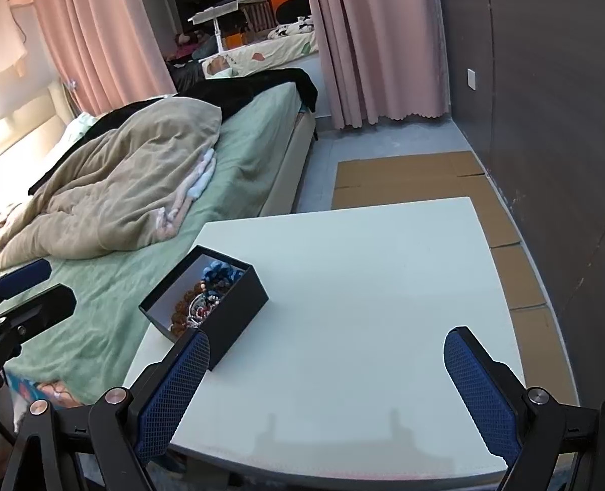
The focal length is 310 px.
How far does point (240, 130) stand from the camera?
92.7 centimetres

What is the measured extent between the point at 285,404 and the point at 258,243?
0.818 ft

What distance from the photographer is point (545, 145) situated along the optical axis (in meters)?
0.61

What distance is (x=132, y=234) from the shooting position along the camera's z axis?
529 millimetres

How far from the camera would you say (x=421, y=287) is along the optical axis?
1.057ft

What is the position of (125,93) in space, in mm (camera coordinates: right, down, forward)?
(-1277, -1065, 1751)

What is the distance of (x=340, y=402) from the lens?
25.3 centimetres

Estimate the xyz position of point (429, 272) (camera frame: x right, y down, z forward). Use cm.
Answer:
(14.4, 3.1, 33.3)

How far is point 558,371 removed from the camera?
0.51 m

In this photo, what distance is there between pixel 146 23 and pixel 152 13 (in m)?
0.70

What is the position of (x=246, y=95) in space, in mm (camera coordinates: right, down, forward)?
(-243, -627, 1186)

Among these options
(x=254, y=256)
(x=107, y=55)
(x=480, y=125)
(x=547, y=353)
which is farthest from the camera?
(x=107, y=55)

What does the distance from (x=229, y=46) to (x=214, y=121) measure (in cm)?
136.0

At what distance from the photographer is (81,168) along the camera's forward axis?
0.81 m

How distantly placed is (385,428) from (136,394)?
0.727 ft

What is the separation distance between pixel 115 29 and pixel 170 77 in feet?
1.96

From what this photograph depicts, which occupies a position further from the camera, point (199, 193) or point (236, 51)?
point (236, 51)

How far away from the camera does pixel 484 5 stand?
721 mm

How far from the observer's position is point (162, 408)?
0.238 feet

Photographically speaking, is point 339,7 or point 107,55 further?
point 107,55

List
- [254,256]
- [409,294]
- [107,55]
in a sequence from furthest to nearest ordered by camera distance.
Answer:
[107,55]
[254,256]
[409,294]

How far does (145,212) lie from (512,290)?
0.94 meters

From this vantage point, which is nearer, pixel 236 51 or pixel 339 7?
pixel 339 7
